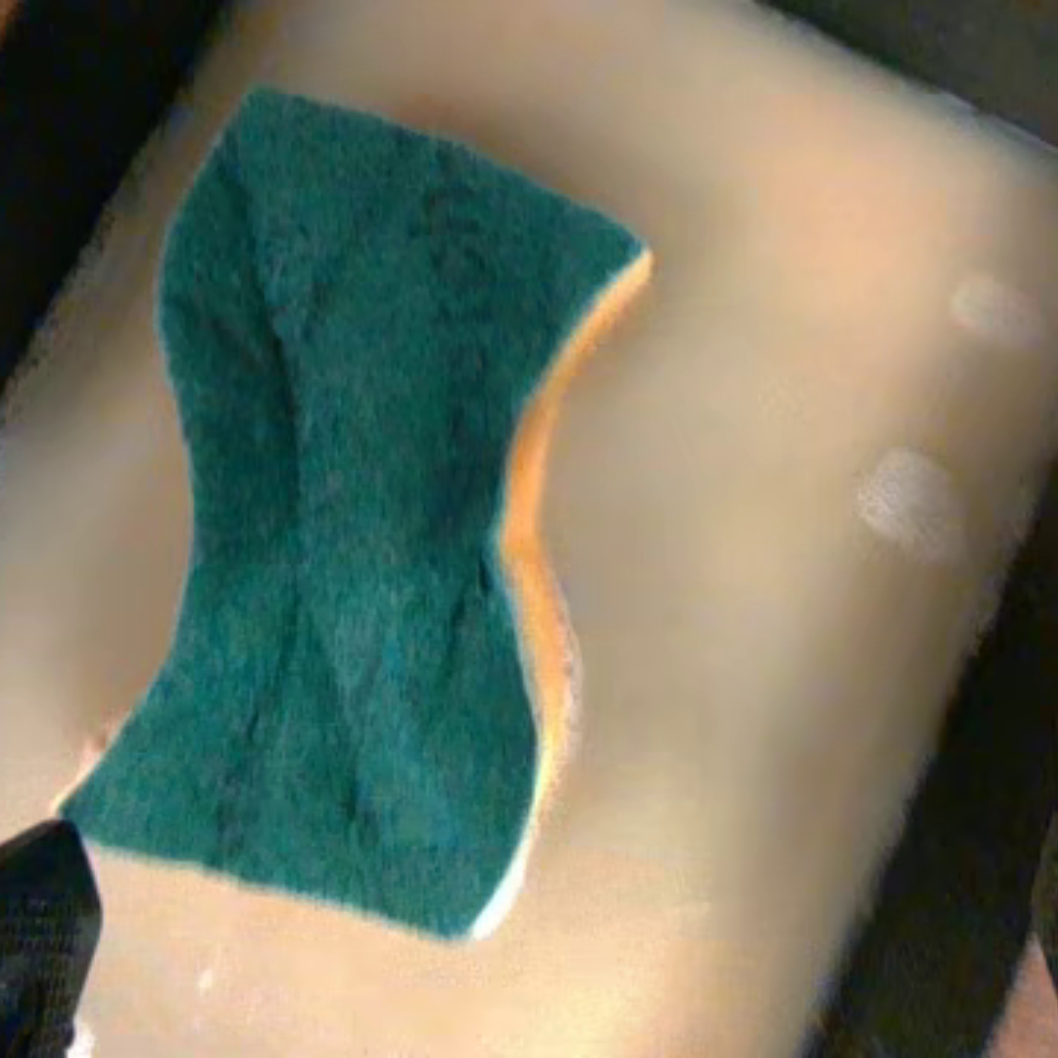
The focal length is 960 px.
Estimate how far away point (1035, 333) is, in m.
0.184
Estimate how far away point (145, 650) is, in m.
0.166
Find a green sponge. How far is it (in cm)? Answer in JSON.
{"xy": [383, 283], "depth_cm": 14.3}
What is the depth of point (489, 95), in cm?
18.0
